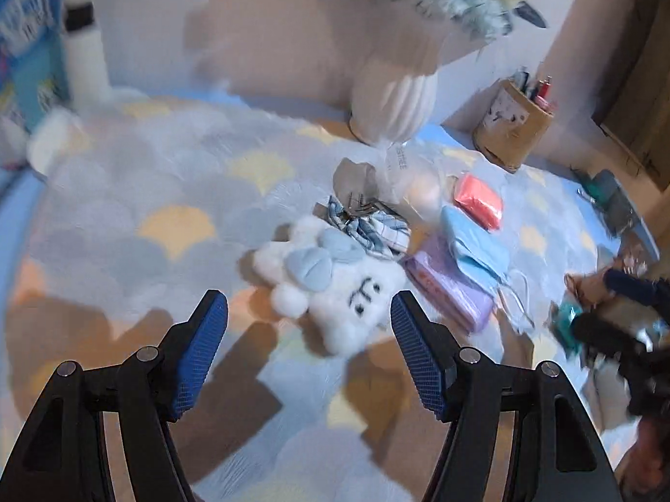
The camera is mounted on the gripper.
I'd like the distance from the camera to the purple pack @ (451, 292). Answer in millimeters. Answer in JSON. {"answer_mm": 198}
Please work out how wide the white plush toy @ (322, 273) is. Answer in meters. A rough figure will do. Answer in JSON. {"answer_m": 0.08}
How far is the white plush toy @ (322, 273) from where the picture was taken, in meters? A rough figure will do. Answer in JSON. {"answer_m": 0.17}
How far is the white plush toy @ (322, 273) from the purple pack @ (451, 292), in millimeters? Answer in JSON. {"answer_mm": 105}
